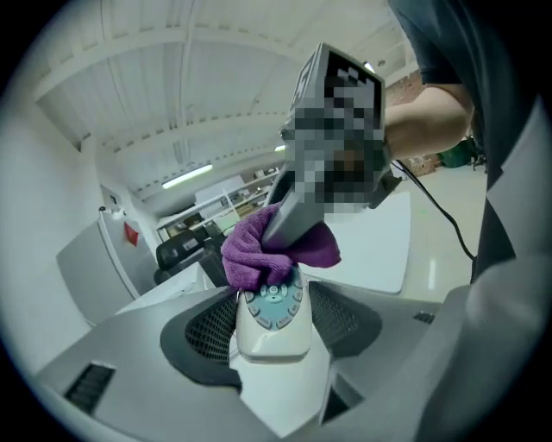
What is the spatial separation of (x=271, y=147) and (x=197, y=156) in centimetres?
258.3

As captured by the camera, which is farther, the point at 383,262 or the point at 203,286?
the point at 383,262

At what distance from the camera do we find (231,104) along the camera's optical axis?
6.044ft

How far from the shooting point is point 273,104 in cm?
232.4

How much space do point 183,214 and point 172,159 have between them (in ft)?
4.31

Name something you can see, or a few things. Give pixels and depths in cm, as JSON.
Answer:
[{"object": "remote control", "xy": [274, 336], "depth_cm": 6.2}]

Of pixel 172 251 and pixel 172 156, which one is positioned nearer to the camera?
pixel 172 251

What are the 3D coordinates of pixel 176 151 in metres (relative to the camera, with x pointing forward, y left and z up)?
(2.150, 2.026, 1.387)

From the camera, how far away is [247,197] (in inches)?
153.85

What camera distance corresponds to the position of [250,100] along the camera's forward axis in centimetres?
194.0

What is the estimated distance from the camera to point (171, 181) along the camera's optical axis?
231.3cm

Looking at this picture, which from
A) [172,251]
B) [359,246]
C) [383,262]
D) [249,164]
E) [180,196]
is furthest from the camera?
[249,164]

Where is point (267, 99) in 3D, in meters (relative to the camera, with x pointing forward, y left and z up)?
(2.094, 0.133, 2.400)

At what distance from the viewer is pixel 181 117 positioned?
1.50 metres

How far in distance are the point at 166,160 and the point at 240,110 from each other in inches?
73.27

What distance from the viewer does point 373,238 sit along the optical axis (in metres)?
0.49

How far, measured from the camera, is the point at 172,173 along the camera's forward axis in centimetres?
274.9

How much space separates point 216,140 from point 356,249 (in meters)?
3.32
